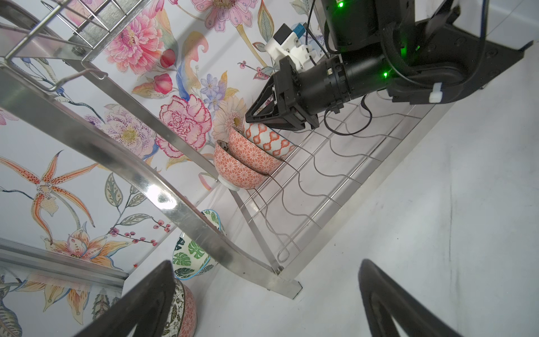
Question: how far forward must the claw go to be level with the bowl located at <253, 157>
A) 22.3 cm
B) 13.1 cm
Answer: A

Question: How much lateral travel brings the tool tip in line with the bowl located at <253, 157>?
A) left by 2.2 cm
B) right by 2.2 cm
Answer: A

